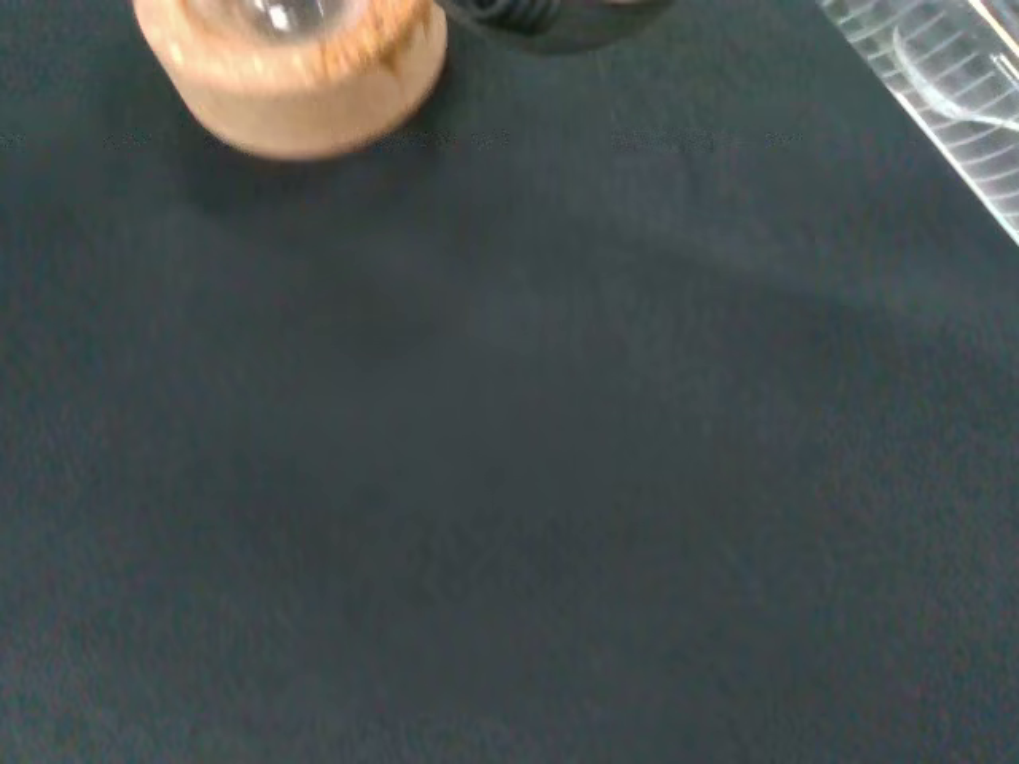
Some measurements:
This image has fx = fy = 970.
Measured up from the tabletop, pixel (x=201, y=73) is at 0.029 m.
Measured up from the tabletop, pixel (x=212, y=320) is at 0.000 m.
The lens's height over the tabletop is 0.232 m.
